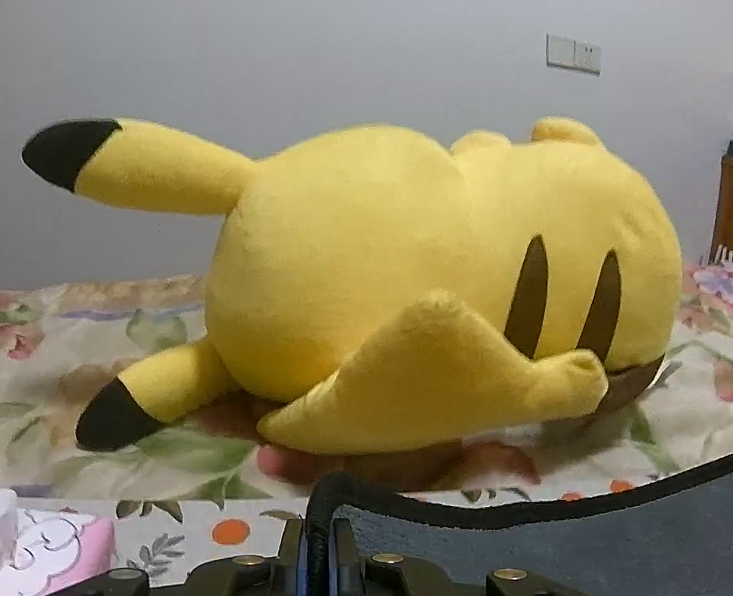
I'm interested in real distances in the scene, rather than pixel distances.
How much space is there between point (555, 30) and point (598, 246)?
125.0 cm

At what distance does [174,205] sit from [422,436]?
22.3 centimetres

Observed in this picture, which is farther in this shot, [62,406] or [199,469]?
[62,406]

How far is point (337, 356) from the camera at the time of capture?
13.51 inches

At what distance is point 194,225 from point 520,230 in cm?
114.9

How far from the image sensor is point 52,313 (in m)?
0.59

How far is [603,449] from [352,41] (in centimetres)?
119.1

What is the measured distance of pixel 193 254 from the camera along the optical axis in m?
1.42

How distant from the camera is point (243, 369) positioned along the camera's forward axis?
1.257 feet

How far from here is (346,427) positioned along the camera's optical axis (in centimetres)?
32.5

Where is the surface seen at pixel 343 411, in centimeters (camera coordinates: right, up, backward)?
(-1.3, -6.5, -31.7)

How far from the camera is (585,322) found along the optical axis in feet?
1.26

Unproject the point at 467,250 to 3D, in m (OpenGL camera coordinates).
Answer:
(0.068, 0.033, -0.375)

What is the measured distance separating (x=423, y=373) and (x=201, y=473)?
0.16 meters

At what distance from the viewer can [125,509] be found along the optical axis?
0.935ft

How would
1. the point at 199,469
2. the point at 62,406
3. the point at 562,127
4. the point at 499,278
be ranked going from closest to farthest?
the point at 199,469, the point at 499,278, the point at 62,406, the point at 562,127

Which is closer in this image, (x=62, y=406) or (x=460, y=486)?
(x=460, y=486)

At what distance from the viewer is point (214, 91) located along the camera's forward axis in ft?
4.25

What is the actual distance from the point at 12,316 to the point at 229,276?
1.260ft

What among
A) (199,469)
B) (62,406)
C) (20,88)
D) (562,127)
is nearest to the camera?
(199,469)

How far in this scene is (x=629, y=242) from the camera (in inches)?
15.18

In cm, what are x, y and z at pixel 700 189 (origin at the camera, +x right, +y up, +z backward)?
(106.4, 39.3, -155.3)
